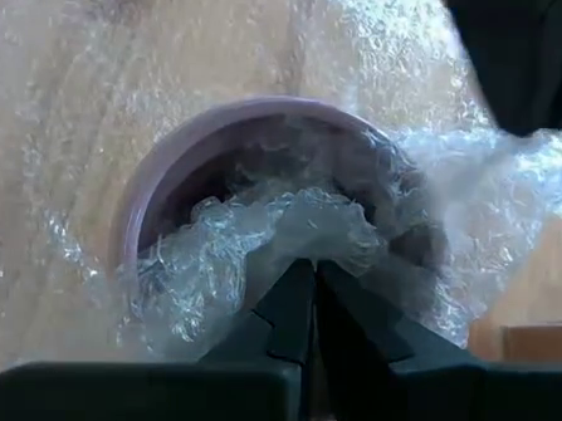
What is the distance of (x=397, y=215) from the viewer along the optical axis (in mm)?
114

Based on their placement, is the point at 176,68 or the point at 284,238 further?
the point at 176,68

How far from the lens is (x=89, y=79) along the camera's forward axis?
0.165m

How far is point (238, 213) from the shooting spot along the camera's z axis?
11.5cm

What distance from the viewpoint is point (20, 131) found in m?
0.156

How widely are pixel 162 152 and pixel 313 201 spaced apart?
43mm

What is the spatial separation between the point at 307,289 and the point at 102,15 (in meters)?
0.156

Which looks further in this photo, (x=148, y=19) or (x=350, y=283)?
(x=148, y=19)

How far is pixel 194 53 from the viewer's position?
17.4 cm

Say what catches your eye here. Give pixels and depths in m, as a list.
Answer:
- bubble wrap sheet (48,137): 0.157 m

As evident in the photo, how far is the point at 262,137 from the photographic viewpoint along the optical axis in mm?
120

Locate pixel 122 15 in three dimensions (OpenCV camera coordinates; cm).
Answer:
(-6.8, -8.3, 17.4)

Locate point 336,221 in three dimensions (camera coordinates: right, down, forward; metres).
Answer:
(0.015, 0.003, 0.112)

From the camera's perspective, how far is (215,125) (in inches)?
4.37

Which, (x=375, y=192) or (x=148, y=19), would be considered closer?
(x=375, y=192)

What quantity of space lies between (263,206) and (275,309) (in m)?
0.045

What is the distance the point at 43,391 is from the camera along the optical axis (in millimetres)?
33

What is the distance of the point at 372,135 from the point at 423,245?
34 mm
